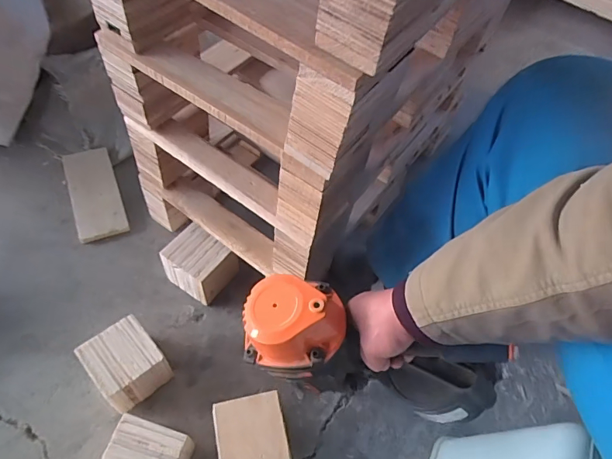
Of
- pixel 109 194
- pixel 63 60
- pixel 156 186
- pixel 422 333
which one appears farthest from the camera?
pixel 63 60

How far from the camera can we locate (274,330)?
1.489ft

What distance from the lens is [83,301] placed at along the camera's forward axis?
2.441 ft

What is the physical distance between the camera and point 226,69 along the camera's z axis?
722mm

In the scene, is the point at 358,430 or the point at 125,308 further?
the point at 125,308

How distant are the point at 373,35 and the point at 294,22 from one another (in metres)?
0.089

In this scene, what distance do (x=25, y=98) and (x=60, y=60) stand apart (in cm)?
14.9

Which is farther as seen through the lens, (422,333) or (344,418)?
(344,418)

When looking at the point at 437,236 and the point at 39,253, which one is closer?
the point at 437,236

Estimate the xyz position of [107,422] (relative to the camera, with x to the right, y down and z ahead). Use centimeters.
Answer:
(-30.2, 29.4, 65.9)

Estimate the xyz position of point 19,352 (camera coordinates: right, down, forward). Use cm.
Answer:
(-46.6, 20.0, 70.5)

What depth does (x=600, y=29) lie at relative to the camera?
1204mm

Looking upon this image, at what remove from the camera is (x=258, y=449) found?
0.579 metres

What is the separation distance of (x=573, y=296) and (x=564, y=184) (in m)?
0.097

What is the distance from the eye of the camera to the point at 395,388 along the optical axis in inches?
22.01

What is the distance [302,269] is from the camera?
63.5 centimetres

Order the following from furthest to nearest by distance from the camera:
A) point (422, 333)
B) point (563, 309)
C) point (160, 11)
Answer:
point (160, 11)
point (422, 333)
point (563, 309)

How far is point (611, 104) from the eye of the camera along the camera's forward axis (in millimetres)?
405

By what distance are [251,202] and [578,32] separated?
1189 mm

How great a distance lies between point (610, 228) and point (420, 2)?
0.215 m

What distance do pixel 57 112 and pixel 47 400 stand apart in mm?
616

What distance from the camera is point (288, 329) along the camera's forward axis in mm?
452

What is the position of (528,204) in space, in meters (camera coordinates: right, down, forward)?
(0.189, -0.021, 0.368)
